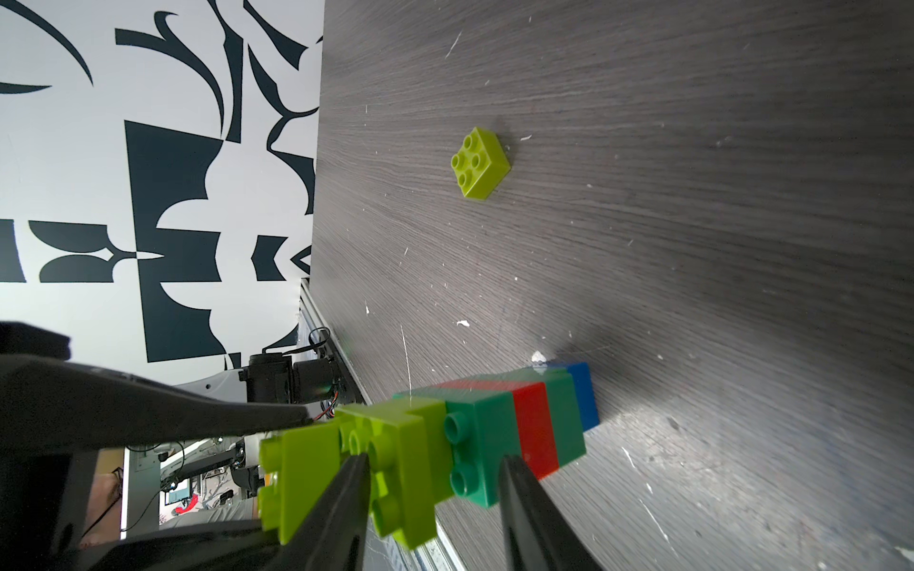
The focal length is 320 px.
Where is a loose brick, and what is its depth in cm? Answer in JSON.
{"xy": [480, 163], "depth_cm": 21.3}
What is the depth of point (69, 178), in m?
0.523
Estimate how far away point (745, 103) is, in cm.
12.1
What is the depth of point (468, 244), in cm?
26.0
